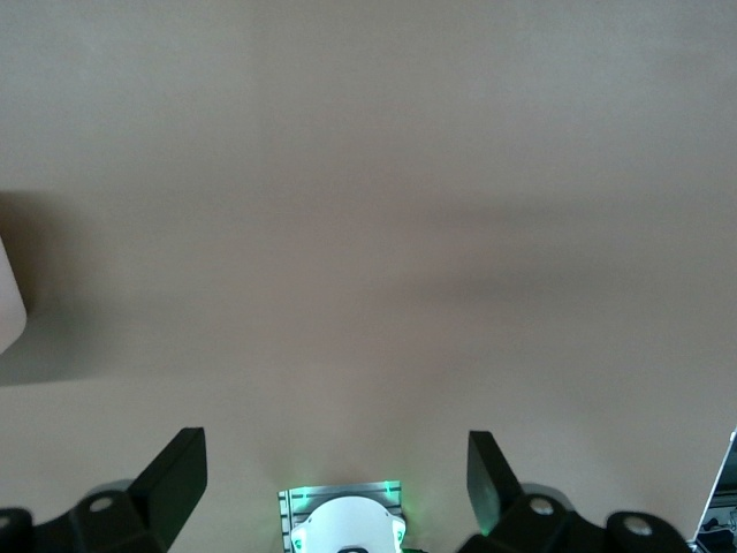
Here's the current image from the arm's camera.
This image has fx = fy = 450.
closer to camera (the spot at pixel (x=67, y=207) vs the spot at pixel (x=363, y=466)) ... The spot at pixel (x=67, y=207)
distance from camera to the spot at pixel (x=393, y=104) ... 51.1 cm
the spot at pixel (x=371, y=169) depth estimate ... 53.6 cm
deeper object, the spot at pixel (x=428, y=242) vs the spot at pixel (x=479, y=23) ... The spot at pixel (x=428, y=242)
